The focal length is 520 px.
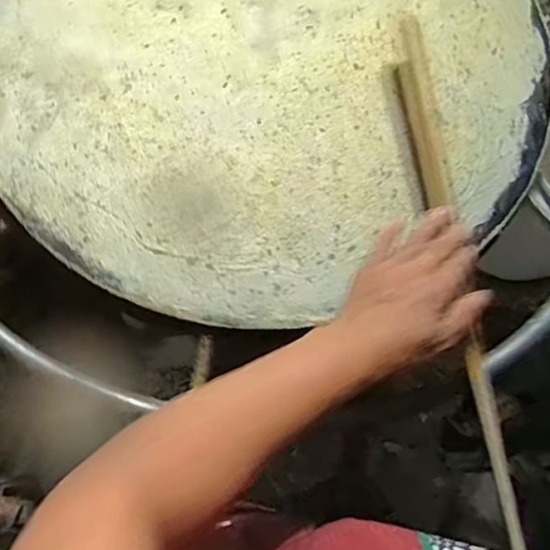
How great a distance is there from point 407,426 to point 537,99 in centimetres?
89.5

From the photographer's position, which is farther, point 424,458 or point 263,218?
point 424,458

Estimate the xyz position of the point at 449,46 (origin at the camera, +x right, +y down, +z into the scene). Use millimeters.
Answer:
(189, -257, 579)

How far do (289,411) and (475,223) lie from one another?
0.289m

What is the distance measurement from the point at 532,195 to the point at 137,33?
1.909ft

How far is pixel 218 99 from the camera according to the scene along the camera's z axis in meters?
0.526

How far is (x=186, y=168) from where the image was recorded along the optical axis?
50.8 cm

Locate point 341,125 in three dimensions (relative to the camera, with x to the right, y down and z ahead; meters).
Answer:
(0.067, -0.159, 0.539)

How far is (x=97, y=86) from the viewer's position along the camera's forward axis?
512 mm

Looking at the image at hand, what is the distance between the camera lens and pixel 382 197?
52.7 centimetres

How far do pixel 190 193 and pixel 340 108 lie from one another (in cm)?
18.2

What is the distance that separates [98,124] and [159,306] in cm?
19.9

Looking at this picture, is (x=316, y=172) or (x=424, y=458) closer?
(x=316, y=172)

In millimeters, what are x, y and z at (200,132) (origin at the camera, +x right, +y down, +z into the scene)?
(-78, -149, 517)

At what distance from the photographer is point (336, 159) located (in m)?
0.528

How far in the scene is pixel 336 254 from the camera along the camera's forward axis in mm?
511

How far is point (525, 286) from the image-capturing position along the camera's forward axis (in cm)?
99.6

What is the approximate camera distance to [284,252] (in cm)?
50.6

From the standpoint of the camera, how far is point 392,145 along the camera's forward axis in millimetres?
542

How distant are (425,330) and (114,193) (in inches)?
11.93
